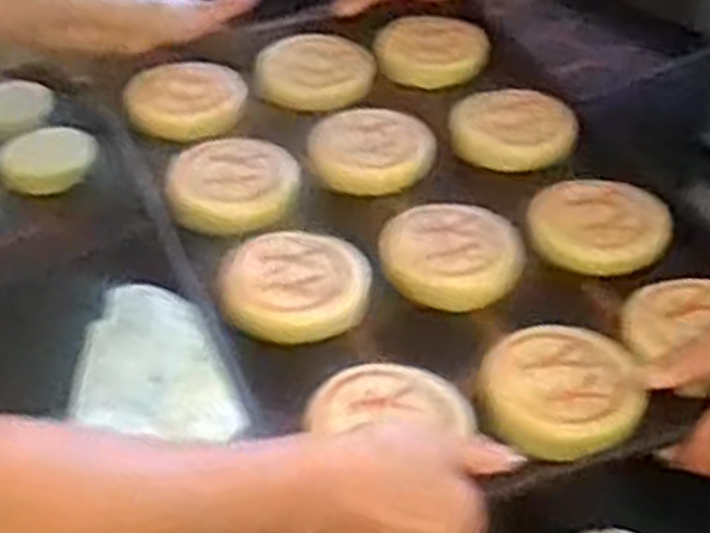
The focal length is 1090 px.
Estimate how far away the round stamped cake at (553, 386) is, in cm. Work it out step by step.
Edge pixels: (477, 393), (648, 393)
Real size: about 11.1 cm
Size in pixels = 648 - 477 = 171 px
Distance = focal length * real size / size in pixels = 1090 * 11.1 / 171 = 70.8 cm
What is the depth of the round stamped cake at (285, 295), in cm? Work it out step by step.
Edge pixels: (217, 285), (372, 285)
Real size: about 11.1 cm
Size in pixels = 372 - 217 = 155 px
Distance = focal length * real size / size in pixels = 1090 * 11.1 / 155 = 78.1 cm
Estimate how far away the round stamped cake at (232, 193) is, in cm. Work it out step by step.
Edge pixels: (164, 187), (301, 187)
Real size: about 11.1 cm
Size in pixels = 301 - 164 = 137 px
Distance = focal length * real size / size in pixels = 1090 * 11.1 / 137 = 88.3 cm
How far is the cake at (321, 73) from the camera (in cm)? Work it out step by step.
Edge pixels: (253, 73), (375, 73)
Real size: about 11.4 cm
Size in pixels = 375 - 253 = 122 px
Distance = focal length * real size / size in pixels = 1090 * 11.4 / 122 = 101.9 cm
